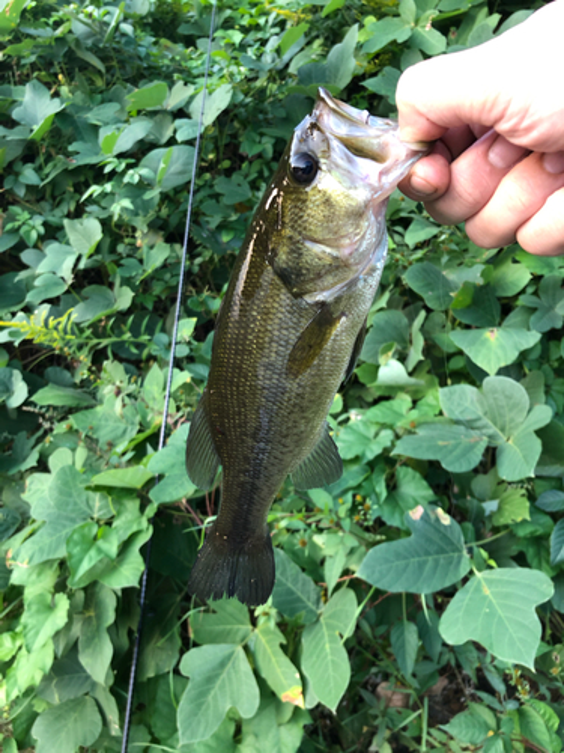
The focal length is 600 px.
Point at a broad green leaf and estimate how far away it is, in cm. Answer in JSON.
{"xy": [327, 655], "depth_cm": 42.5}
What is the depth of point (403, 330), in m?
0.547
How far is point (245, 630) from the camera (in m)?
0.461
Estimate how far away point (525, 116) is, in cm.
26.6
